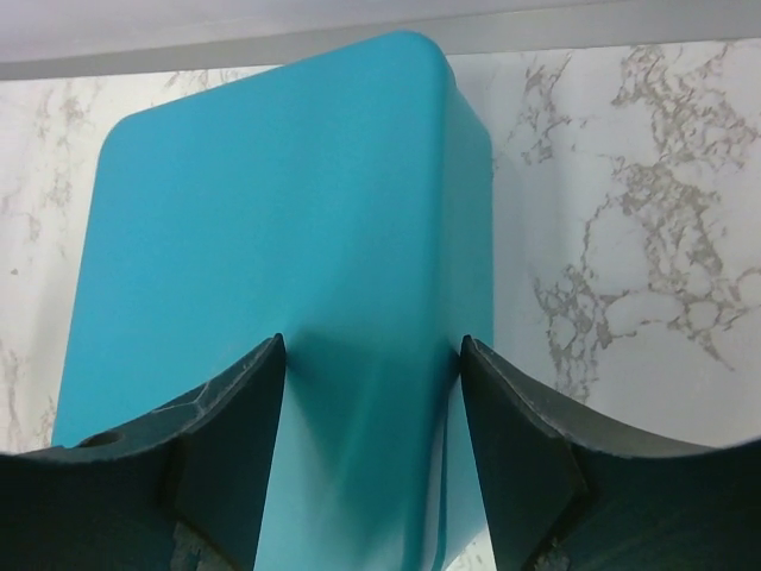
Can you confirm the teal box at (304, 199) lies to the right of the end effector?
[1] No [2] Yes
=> 1
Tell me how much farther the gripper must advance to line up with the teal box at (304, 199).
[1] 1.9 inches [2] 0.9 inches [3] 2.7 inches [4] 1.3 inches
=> 1
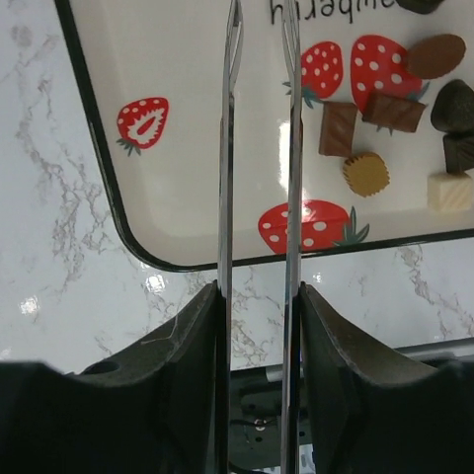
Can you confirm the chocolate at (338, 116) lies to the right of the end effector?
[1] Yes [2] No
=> 1
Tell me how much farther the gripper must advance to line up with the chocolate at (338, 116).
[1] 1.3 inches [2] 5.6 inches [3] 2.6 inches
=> 2
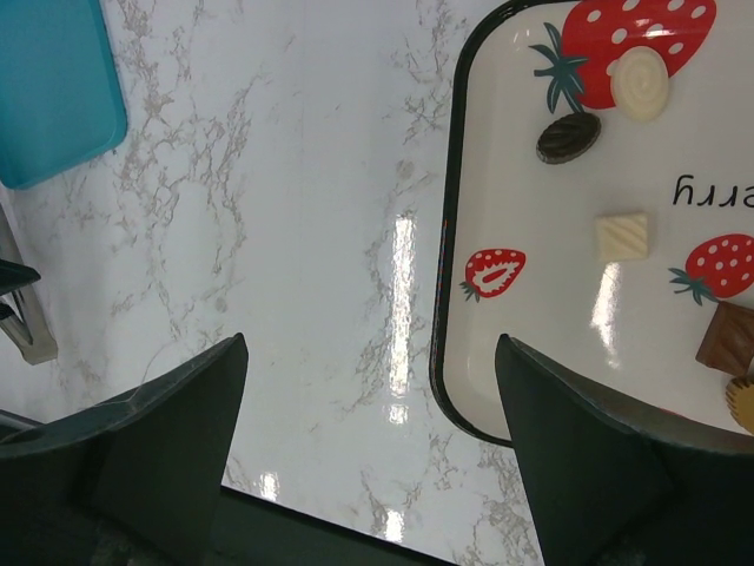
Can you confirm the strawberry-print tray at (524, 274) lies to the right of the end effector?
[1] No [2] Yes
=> 2
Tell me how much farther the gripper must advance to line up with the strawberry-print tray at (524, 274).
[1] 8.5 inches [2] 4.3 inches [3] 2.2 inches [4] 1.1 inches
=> 2
